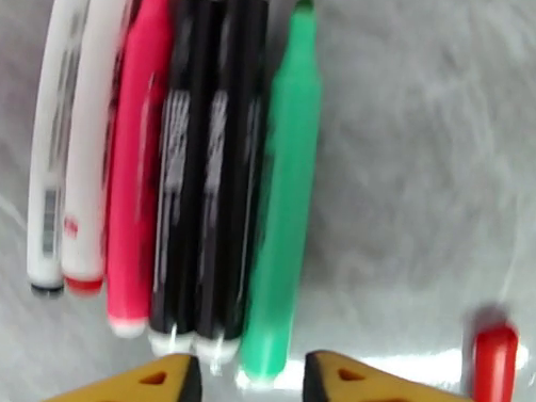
For a grab at the centre of this view, which way should the robot correct to get the red plastic cap at x=494, y=350, right or left?
right
Suppose the red plastic cap at x=494, y=350 slid a tiny bit left within the picture. Would its on-screen distance from the green pen at x=296, y=89 grow?
no
